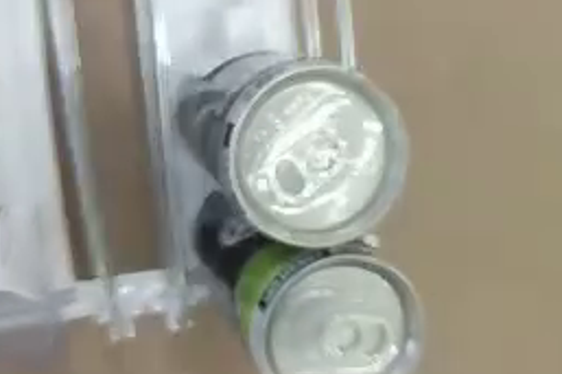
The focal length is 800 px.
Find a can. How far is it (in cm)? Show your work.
Position in the image: (298, 138)
Edges: (231, 196), (370, 83)
Size in pixels = √((370 − 231)² + (196 − 83)²) = 179 px
True size ≈ 5.3 cm
Distance from the camera = focal length × true size ÷ size in pixels = 800 × 5.3 ÷ 179 = 23.7 cm
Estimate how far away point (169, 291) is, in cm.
36.9
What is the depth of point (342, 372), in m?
0.246
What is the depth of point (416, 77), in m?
0.403
